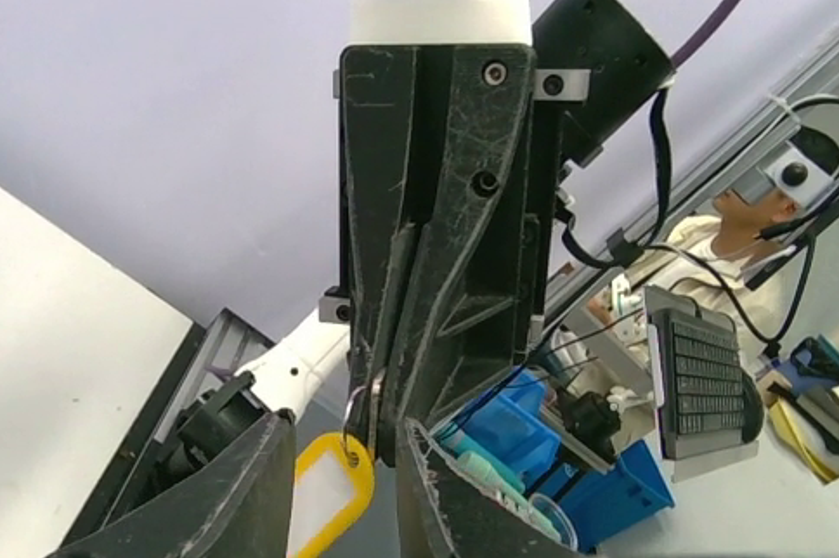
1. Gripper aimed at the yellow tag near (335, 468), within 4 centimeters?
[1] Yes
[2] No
1
